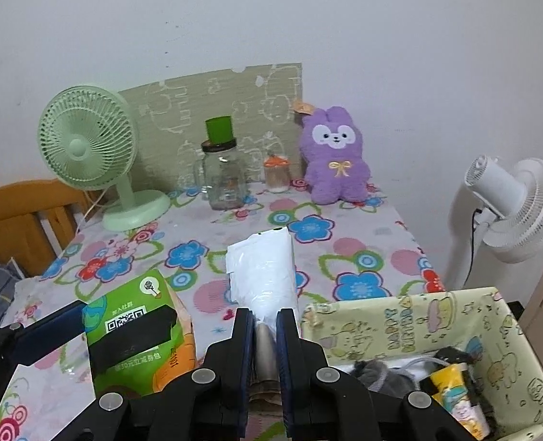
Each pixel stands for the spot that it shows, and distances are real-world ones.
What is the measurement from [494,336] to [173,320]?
275mm

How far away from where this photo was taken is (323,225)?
21.12 inches

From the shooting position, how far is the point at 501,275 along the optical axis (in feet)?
3.02

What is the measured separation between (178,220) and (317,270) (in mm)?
321

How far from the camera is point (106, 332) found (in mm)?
122

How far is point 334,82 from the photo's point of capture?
623 millimetres

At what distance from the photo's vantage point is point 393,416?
0.202ft

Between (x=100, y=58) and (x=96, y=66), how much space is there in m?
0.02

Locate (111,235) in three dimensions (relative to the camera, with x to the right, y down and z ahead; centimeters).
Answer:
(-34.7, 2.8, 57.8)

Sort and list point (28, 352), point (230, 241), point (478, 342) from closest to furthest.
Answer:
1. point (28, 352)
2. point (478, 342)
3. point (230, 241)

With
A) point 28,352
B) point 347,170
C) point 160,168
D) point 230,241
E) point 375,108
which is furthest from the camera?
point 160,168

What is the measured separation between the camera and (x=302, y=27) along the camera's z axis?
1.836ft

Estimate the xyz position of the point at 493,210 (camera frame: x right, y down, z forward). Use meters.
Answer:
(0.557, -0.037, 0.590)

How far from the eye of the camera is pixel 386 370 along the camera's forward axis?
0.20 meters

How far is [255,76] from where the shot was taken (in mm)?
619

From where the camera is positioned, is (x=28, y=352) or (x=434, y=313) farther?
(x=434, y=313)

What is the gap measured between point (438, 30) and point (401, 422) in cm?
80.5

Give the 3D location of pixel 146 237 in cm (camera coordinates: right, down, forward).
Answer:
(-25.0, 3.0, 55.6)

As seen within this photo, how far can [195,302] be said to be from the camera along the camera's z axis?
38.8 centimetres

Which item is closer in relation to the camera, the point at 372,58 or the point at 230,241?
the point at 230,241

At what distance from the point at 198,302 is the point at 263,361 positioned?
309mm

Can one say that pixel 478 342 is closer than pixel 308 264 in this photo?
Yes

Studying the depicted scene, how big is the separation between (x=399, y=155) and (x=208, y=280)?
570 mm
